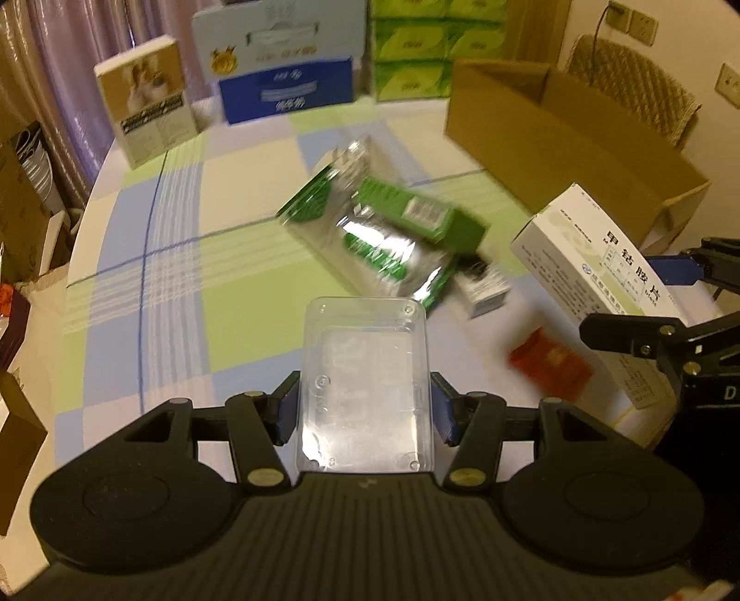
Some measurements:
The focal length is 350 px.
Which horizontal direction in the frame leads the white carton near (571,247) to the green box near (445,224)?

Left.

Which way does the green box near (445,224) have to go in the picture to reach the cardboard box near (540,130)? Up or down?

Up.

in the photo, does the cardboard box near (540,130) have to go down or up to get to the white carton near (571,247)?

Down.

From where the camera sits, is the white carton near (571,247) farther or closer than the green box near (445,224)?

Closer.

